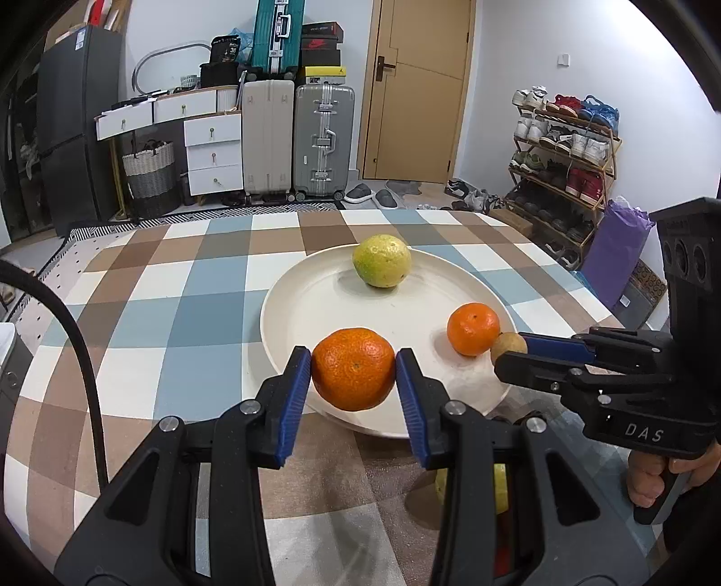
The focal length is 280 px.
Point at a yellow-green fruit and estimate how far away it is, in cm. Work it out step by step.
Position in the image: (382, 260)
Endpoints: (362, 240), (402, 280)
Size in pixels = sqrt((402 - 362)^2 + (280 - 240)^2) = 57 px
Actual size: about 5.6 cm
Distance = focal length * actual size / size in pixels = 280 * 5.6 / 57 = 27.5 cm
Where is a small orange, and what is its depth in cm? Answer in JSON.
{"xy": [473, 328], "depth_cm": 20.7}
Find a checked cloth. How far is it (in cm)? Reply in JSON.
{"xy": [149, 325], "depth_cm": 21.8}
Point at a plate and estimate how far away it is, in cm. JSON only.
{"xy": [315, 288], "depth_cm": 27.2}
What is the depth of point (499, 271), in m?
0.363
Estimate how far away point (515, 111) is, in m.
1.667
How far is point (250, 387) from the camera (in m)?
0.187
